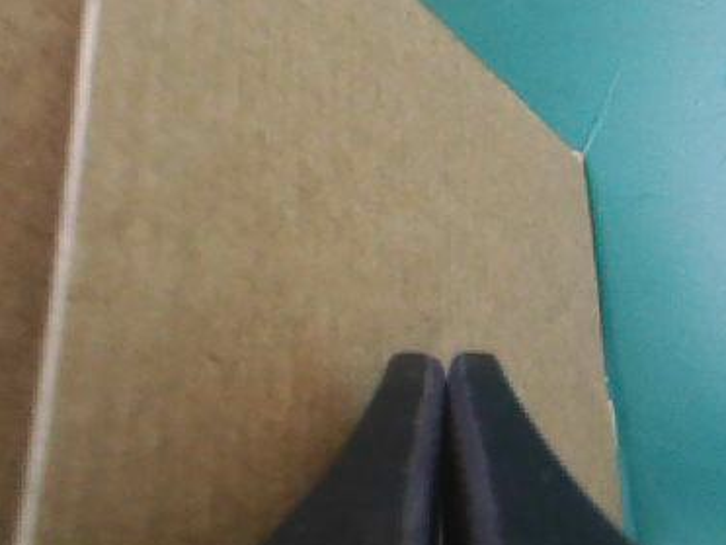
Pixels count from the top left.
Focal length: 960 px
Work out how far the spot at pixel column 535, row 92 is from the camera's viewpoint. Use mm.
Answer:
~262 mm.
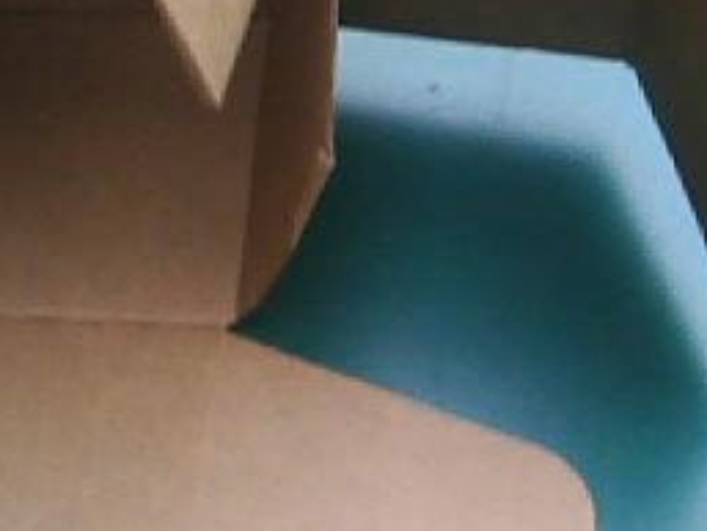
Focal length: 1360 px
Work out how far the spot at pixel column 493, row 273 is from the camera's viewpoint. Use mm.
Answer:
~365 mm.
